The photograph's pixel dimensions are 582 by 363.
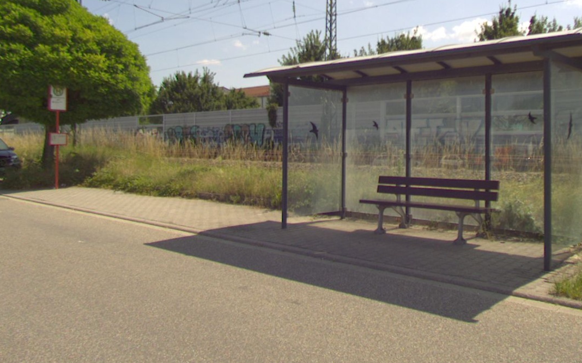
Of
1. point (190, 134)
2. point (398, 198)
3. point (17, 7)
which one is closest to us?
point (398, 198)

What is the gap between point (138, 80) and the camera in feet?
57.2

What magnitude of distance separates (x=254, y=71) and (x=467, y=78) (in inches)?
125

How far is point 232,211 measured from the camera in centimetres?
1074

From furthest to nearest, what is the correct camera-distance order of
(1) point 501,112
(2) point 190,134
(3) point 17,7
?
(2) point 190,134 → (1) point 501,112 → (3) point 17,7

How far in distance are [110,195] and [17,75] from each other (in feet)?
13.8

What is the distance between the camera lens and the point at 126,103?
1759 cm

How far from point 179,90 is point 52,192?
4117cm

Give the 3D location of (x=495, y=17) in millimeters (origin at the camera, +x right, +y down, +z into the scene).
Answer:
(11706, -9155, 29713)

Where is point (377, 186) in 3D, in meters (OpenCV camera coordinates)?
(1.52, 0.09, 9.47)

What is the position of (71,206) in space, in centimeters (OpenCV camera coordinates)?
(-469, 49, 1219)

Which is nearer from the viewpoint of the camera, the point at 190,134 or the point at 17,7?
the point at 17,7

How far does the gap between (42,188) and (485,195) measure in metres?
13.4

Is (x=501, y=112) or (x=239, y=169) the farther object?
(x=501, y=112)

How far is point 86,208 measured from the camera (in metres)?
11.9

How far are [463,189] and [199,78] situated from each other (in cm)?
5154

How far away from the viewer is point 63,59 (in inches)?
614

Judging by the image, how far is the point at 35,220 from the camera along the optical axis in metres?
10.6

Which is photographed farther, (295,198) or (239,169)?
(239,169)

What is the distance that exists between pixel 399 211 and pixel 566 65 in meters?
3.33

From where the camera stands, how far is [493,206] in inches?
272

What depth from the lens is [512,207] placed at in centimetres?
749

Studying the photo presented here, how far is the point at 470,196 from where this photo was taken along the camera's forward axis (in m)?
7.28
